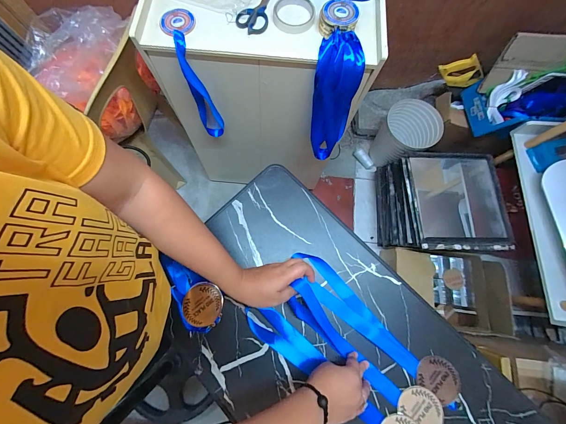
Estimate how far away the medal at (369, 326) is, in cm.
54.3
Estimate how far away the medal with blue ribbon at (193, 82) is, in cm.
72.9
